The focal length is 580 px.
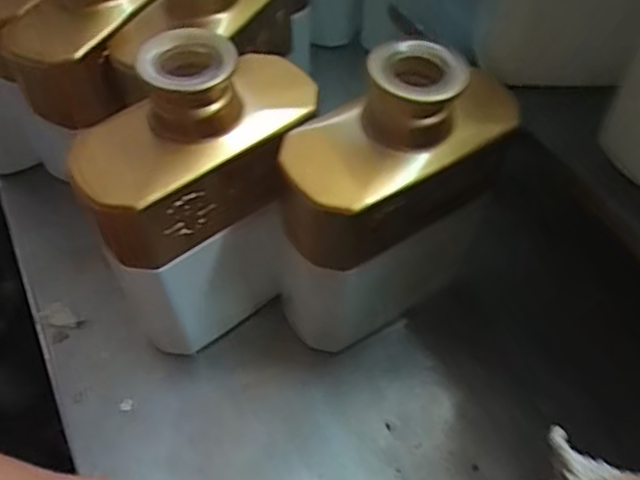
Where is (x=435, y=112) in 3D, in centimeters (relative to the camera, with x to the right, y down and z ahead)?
(4.5, -5.0, 22.8)

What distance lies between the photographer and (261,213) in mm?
278

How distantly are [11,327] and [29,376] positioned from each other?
87mm

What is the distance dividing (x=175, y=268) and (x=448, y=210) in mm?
129

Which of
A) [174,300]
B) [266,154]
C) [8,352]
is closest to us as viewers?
[266,154]

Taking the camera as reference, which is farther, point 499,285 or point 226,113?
point 499,285

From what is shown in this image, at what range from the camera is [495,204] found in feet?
0.955

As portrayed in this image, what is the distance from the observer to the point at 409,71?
23.1 centimetres

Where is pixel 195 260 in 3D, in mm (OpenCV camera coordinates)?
(-58, 9, 270)

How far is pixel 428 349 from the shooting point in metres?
0.327

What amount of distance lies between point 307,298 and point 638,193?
15.8cm

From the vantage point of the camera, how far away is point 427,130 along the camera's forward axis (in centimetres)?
23.2

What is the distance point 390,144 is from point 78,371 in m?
0.219

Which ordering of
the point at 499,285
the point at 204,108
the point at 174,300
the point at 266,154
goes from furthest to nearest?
the point at 499,285
the point at 174,300
the point at 266,154
the point at 204,108

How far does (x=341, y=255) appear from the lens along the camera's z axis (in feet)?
0.821

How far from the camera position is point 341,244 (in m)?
0.245

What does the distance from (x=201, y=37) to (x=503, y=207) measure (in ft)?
0.548

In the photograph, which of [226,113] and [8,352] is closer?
[226,113]

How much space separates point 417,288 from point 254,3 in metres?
0.166

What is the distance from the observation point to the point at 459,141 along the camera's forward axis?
0.240m

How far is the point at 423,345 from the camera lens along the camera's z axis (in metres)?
0.327

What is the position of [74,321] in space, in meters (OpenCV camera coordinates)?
(-0.146, 0.049, 0.344)
